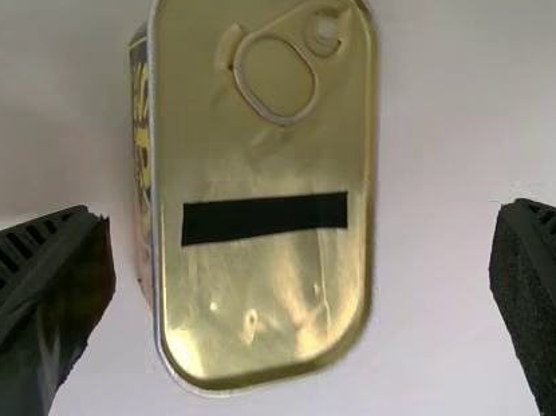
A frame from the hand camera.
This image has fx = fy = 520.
### Compare the spot at pixel (181, 270) with the spot at pixel (549, 117): which one is closer to the camera?
The spot at pixel (181, 270)

### Could you check if the gold tin located at (263, 162) is closer to the camera than 6 centimeters? (Use missing if it's out of view.)
No

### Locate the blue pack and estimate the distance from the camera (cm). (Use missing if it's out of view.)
missing

